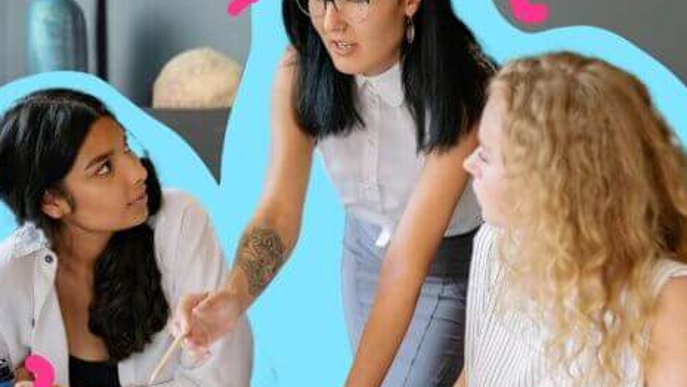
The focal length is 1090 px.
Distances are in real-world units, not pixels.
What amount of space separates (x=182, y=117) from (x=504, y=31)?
2.07ft

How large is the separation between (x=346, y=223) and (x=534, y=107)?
562 mm

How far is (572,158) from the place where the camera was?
1.42 m

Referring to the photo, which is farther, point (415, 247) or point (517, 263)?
point (415, 247)

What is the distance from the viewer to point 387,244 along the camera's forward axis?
1.86 m

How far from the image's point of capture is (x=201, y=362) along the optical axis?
6.32 ft

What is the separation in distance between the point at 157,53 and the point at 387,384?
2.51 ft

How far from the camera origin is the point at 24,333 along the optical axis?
1935 mm

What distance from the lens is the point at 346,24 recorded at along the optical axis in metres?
1.80

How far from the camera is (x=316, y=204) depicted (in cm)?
194

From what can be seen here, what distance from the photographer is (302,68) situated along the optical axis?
190 centimetres

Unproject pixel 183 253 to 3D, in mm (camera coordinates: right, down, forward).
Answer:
(-288, 108, 1965)

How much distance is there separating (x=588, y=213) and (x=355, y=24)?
22.2 inches

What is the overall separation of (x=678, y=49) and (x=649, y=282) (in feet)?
1.69

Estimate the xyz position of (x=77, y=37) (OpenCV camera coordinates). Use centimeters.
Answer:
(-52, -31, 215)

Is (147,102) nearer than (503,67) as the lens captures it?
No

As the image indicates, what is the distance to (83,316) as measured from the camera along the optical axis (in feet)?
6.44

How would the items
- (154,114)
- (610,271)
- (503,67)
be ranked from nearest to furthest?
(610,271) → (503,67) → (154,114)

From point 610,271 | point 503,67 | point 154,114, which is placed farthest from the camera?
point 154,114

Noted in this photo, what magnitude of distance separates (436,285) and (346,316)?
19 centimetres

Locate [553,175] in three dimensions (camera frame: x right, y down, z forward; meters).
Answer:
(0.27, -0.02, 1.42)

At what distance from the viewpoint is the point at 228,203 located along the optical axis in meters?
2.03

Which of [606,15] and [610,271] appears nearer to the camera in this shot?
[610,271]
